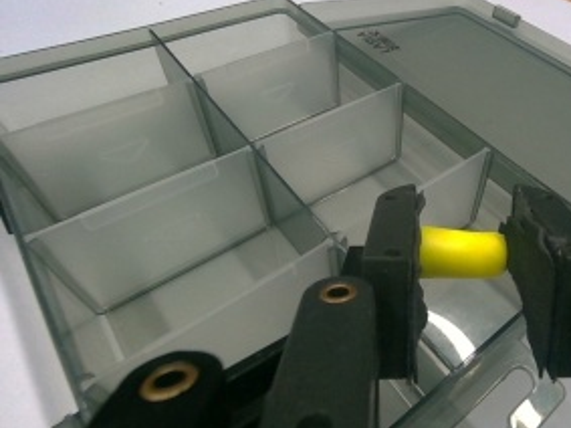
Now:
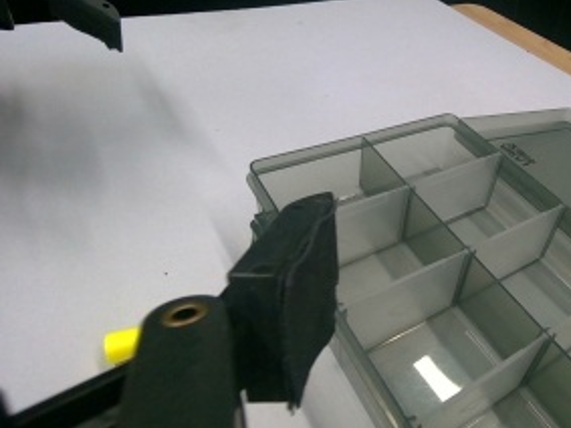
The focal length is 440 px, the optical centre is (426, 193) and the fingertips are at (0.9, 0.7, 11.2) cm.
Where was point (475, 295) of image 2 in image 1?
[298, 213]
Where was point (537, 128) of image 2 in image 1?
[415, 14]
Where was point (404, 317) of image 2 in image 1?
[195, 245]
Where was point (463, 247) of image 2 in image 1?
[246, 144]
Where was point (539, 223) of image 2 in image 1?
[371, 107]
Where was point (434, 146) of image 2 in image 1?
[263, 40]
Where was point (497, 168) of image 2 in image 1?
[334, 54]
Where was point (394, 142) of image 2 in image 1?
[200, 36]
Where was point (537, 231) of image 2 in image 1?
[375, 119]
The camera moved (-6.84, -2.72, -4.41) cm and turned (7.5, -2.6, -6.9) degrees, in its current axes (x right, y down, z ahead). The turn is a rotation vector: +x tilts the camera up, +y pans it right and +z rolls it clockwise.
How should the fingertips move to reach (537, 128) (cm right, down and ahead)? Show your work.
Same point in image 1: (415, 14)
Lens distortion: small
Without the rotation = (415, 14) rotated by (-7.5, 2.6, 6.9) degrees = (452, 79)
Disparity in x = 452 - 537 = -85 px
Pixels from centre = 452 - 426 = 26 px
Depth = (focal length · move right - pixels from centre · move ahead) / disparity = (440 · (-6.84) - 26 · (-4.41)) / (-85) = (-3009.6 - (-114.66)) / (-85) = -2894.94 / (-85) = 34.1 cm
Right of the camera = (x - centre x) · depth / focal length = (537 - 426) · 34.1 / 440 = 8.6 cm
Down from the camera = (y - centre y) · depth / focal length = (128 - 193) · 34.1 / 440 = -5.0 cm
Offset = (right, down, depth) - fingertips = (8.6, -5.0, 34.1) - (0.9, 0.7, 11.2) = (7.7, -5.7, 22.9) cm
Between the fingers? no
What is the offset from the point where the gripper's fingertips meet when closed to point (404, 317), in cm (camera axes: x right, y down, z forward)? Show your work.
Same point in image 1: (195, 245)
Lens distortion: small
Without the rotation = (195, 245) rotated by (-7.5, 2.6, 6.9) degrees = (208, 275)
Disparity in x = 208 - 404 = -196 px
Pixels from centre = 208 - 426 = -218 px
Depth = (focal length · move right - pixels from centre · move ahead) / disparity = (440 · (-6.84) - (-218) · (-4.41)) / (-196) = (-3009.6 - 961.38) / (-196) = -3970.98 / (-196) = 20.3 cm
Right of the camera = (x - centre x) · depth / focal length = (404 - 426) · 20.3 / 440 = -1.0 cm
Down from the camera = (y - centre y) · depth / focal length = (317 - 193) · 20.3 / 440 = 5.7 cm
Offset = (right, down, depth) - fingertips = (-1.0, 5.7, 20.3) - (0.9, 0.7, 11.2) = (-1.9, 5.0, 9.1) cm
Between the fingers? no
